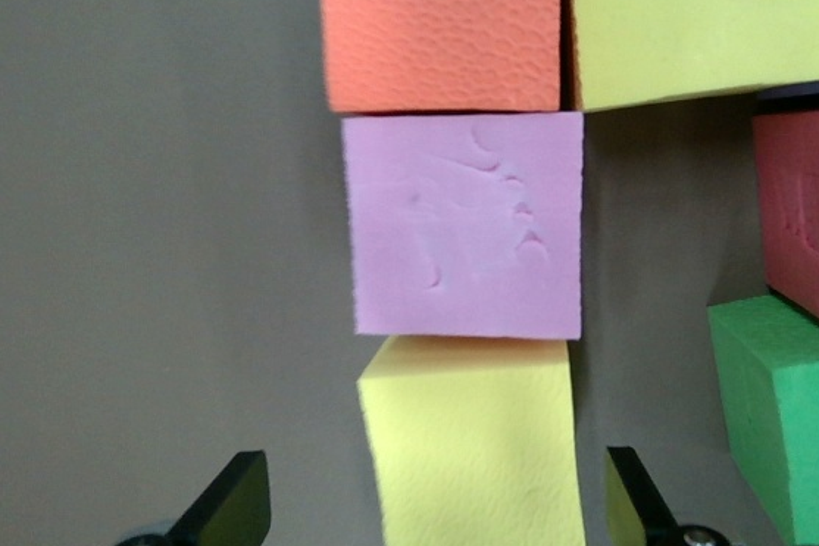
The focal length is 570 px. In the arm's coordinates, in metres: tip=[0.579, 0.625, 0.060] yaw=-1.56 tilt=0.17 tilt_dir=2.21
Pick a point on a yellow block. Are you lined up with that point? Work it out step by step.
Yellow block: pixel (472, 446)
Where the gripper would land: (436, 458)
Gap right in the image ≈ 0.010 m
Gap up in the image ≈ 0.005 m
Image right, in the arm's axes = (cos(yaw), sin(yaw)) = (cos(-1.56), sin(-1.56)) = (0.011, -1.000)
Image up, in the arm's axes = (-sin(yaw), cos(yaw)) = (1.000, 0.011)
Move = gap right · image right + gap up · image up = 0.010 · (0.011, -1.000) + 0.005 · (1.000, 0.011) = (0.005, -0.010) m
Target = tip + move = (0.579, 0.625) + (0.005, -0.010) = (0.584, 0.615) m
Length of the move = √(0.005² + (-0.010)²) = 0.011 m
Lined up (within 0.02 m)? 0.011 < 0.02, so yes
